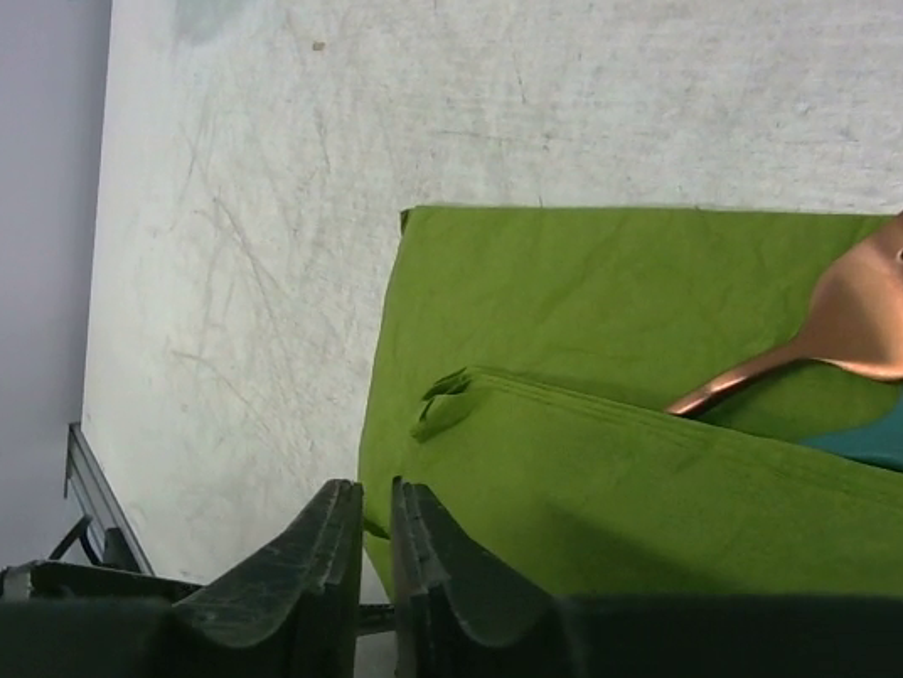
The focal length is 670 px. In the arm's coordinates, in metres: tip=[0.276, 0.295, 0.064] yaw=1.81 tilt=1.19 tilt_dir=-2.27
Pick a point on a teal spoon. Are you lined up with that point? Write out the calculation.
Teal spoon: pixel (883, 439)
Where the gripper would land if lowered straight down: (534, 470)
Gap right in the picture ≈ 0.079 m
Gap up in the picture ≈ 0.014 m
Picture right, in the arm's axes = (cos(yaw), sin(yaw)) = (cos(1.81), sin(1.81)) = (-0.237, 0.972)
Picture up, in the arm's axes = (-sin(yaw), cos(yaw)) = (-0.972, -0.237)
Move = gap right × picture right + gap up × picture up = 0.079 × (-0.237, 0.972) + 0.014 × (-0.972, -0.237) = (-0.032, 0.073) m
Target = tip + move = (0.276, 0.295) + (-0.032, 0.073) = (0.244, 0.368) m
Length of the move = √((-0.032)² + 0.073²) = 0.080 m
Lined up (within 0.02 m)? 0.080 ≥ 0.02, so no
